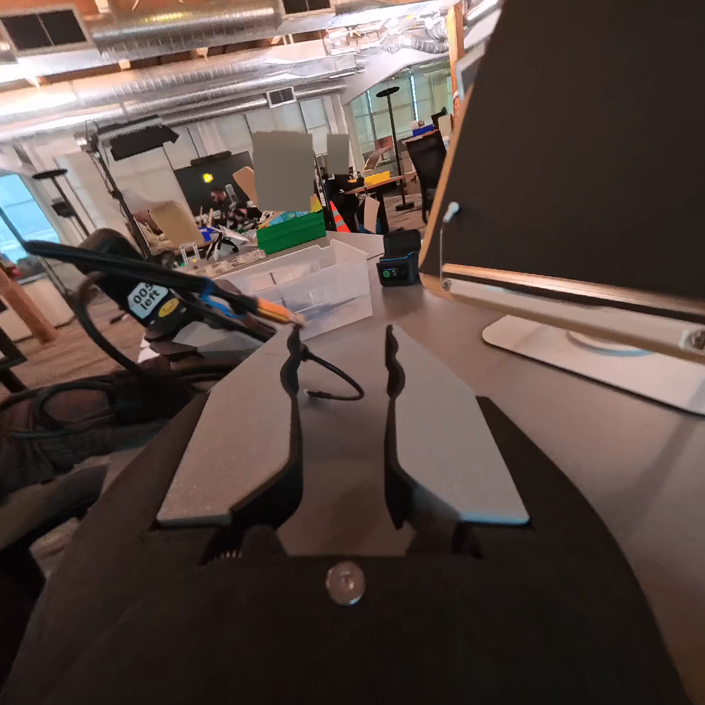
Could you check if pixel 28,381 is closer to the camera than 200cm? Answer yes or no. no
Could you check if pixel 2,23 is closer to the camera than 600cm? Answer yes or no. yes
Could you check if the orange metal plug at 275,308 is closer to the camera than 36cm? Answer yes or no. yes
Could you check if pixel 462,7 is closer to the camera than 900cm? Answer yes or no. yes
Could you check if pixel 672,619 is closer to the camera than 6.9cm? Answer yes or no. no
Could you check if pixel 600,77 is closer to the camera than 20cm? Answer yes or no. no
